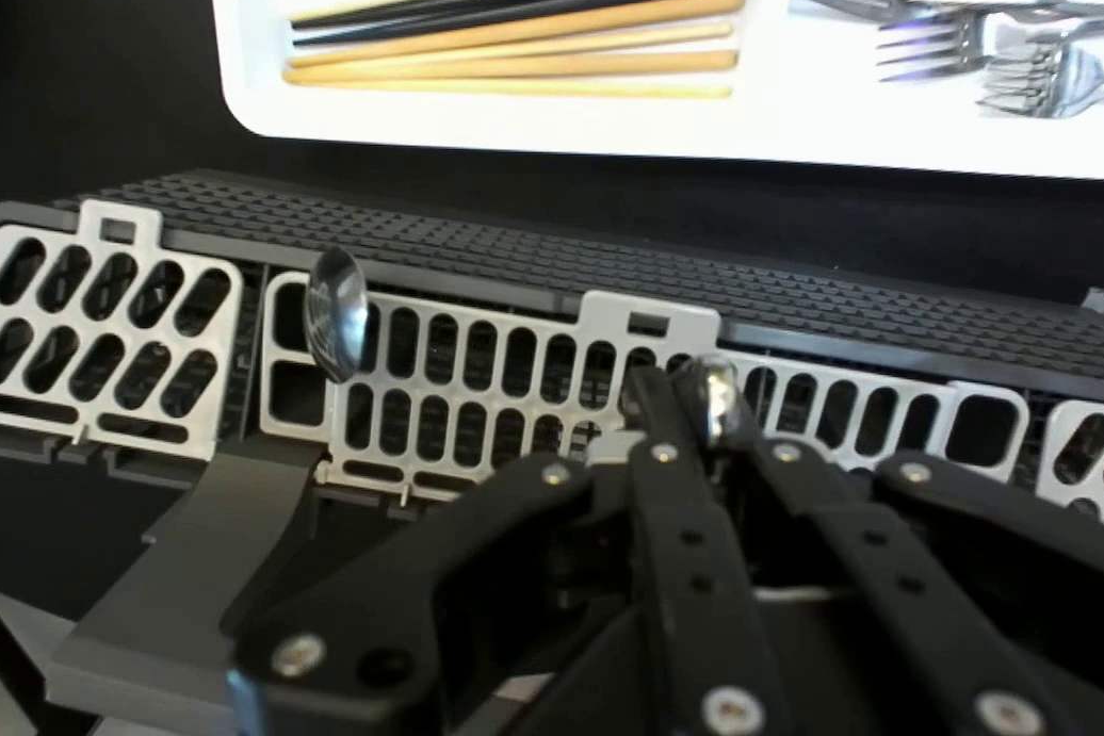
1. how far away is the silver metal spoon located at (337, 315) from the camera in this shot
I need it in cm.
21
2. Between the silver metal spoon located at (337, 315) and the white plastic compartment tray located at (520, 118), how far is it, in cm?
16
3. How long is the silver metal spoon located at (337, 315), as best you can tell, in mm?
38
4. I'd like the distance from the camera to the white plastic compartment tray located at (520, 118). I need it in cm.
34
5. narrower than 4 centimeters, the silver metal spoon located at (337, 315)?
Yes.
